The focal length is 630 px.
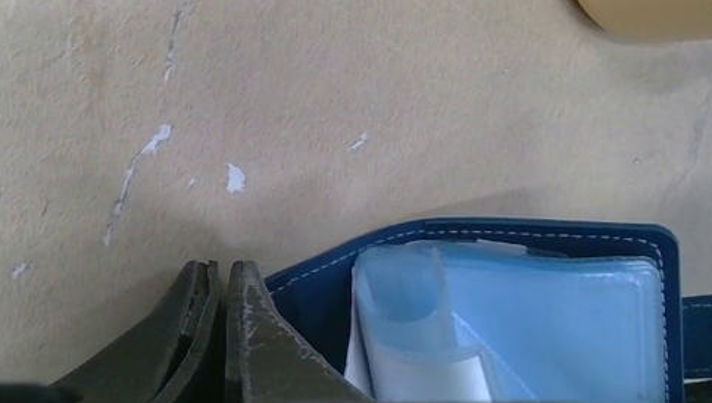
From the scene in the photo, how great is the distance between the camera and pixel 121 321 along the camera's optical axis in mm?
141

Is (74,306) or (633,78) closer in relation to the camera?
(74,306)

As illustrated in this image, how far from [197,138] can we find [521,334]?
0.294 ft

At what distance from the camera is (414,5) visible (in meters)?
0.174

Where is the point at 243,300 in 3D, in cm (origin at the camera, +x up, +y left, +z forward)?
(-1.7, 2.0, 11.0)

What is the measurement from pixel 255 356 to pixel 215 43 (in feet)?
0.276

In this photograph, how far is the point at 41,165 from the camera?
12.6 centimetres

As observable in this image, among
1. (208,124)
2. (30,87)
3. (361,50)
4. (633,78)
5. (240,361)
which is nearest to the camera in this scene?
(240,361)

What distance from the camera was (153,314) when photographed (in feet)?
0.335

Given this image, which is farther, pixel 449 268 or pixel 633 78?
pixel 633 78

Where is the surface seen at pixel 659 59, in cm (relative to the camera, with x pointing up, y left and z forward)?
(5.0, -10.5, 23.7)

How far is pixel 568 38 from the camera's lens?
0.210m

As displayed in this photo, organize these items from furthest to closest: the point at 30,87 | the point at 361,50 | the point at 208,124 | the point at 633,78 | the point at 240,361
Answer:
the point at 633,78, the point at 361,50, the point at 208,124, the point at 30,87, the point at 240,361

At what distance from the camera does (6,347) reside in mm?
127

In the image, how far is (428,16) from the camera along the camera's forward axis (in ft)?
0.583

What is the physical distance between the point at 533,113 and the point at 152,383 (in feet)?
0.526

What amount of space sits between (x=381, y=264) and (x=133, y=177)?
0.065 meters

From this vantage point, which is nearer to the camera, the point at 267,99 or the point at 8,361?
the point at 8,361

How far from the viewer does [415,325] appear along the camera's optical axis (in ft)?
0.513

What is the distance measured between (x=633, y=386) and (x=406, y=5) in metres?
0.108

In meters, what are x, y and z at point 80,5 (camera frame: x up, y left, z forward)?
(0.042, 0.059, 0.125)

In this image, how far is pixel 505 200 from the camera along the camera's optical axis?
8.04 inches

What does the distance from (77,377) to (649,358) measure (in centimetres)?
12.9
